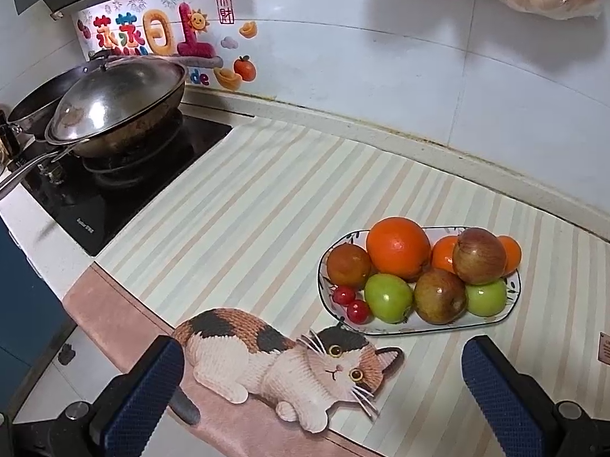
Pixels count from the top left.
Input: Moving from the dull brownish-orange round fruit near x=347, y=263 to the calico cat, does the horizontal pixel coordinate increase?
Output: No
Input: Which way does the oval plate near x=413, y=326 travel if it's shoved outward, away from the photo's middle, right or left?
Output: Right
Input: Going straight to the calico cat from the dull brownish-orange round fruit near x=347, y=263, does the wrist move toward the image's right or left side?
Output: Left
